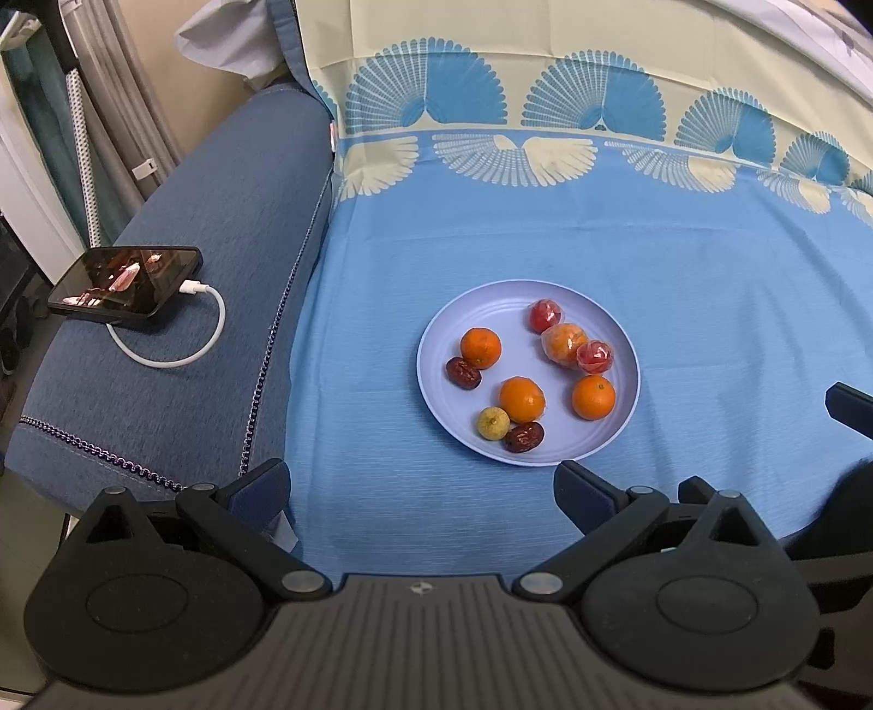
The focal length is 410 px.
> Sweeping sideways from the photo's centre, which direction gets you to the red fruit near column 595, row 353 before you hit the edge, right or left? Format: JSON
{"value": "right"}
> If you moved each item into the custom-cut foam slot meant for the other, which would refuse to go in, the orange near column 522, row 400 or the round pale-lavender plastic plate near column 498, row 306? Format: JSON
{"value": "the round pale-lavender plastic plate"}
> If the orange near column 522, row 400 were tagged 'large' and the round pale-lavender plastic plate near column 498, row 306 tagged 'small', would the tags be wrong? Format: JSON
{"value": "yes"}
